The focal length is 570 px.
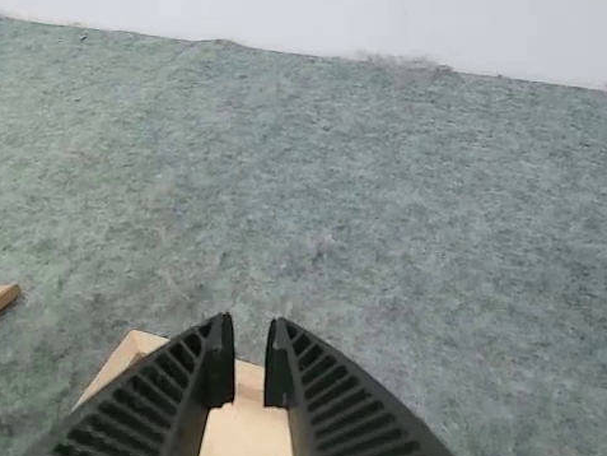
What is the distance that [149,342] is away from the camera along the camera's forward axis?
24.7cm

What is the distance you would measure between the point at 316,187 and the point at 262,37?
0.26 metres

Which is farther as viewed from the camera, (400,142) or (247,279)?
(400,142)

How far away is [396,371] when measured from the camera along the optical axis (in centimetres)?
25.3

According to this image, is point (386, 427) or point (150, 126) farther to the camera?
point (150, 126)

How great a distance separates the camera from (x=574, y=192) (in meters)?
0.34

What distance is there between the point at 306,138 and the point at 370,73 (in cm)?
10.6

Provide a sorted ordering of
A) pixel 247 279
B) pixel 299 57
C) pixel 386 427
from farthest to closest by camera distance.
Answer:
pixel 299 57 → pixel 247 279 → pixel 386 427

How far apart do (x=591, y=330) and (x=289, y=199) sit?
0.568 ft

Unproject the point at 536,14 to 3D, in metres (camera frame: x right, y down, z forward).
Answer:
(0.179, -0.164, 0.450)

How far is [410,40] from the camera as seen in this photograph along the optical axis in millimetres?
502

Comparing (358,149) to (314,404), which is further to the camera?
(358,149)

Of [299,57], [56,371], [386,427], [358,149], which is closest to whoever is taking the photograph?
[386,427]

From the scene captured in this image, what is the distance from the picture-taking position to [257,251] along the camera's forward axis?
31.5 centimetres

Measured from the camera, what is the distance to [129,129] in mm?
422

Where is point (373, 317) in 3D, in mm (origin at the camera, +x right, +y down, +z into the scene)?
(33, 43, 276)

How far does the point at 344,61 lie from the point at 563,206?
23.1 centimetres

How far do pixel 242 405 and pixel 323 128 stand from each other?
23.0cm

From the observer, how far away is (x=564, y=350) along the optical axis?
259mm

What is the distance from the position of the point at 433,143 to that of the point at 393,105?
57 mm

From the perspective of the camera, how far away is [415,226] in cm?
32.7

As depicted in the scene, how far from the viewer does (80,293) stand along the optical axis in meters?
0.29

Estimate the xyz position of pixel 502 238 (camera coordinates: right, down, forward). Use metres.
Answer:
(0.107, 0.006, 0.316)
